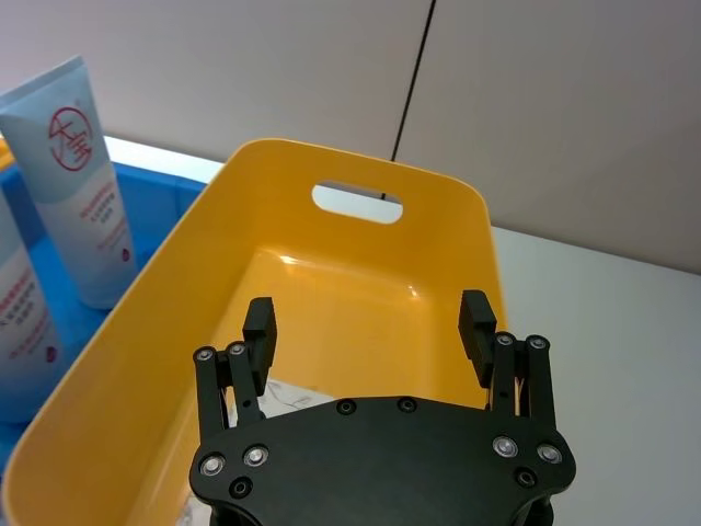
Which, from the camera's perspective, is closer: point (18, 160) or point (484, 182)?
point (18, 160)

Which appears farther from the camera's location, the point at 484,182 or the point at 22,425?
the point at 484,182

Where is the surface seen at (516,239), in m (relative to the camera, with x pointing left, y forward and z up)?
(-0.187, 0.490, 0.025)

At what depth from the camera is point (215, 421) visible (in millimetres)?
132

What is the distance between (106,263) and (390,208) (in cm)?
29.4

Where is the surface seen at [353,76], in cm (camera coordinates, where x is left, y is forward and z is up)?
(-0.1, 41.0, 17.7)

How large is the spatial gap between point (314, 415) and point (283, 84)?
1.275ft

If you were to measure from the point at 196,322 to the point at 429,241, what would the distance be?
0.19m

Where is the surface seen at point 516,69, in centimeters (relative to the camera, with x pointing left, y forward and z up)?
(-14.4, 37.4, 16.8)

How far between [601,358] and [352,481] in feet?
1.21

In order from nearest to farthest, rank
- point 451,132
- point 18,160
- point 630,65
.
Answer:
point 18,160 → point 630,65 → point 451,132

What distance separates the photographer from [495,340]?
0.512 feet

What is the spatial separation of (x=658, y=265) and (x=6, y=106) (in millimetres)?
606

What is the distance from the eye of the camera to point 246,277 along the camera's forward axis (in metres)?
0.37

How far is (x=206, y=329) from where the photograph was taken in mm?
306

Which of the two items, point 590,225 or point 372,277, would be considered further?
point 590,225

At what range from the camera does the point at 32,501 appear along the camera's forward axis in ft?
0.51

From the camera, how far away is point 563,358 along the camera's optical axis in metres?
0.38

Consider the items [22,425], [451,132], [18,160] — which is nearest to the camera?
[18,160]

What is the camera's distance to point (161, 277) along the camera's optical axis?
23.0 cm

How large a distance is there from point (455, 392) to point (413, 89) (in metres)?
0.28

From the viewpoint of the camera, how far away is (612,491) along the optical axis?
0.991ft

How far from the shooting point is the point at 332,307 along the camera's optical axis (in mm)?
369
